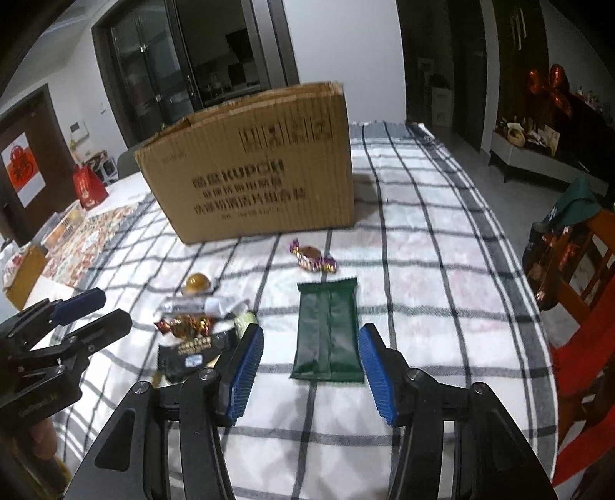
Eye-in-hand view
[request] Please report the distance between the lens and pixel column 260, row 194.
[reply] 23.4 cm
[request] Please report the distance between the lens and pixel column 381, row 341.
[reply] 10.1 cm
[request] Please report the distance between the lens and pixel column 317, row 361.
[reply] 16.4 cm
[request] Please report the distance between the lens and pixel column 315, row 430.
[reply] 13.5 cm
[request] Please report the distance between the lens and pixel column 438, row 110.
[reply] 237.1 cm
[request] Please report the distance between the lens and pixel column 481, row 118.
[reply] 169.1 cm
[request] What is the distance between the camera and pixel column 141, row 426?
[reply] 4.5 cm
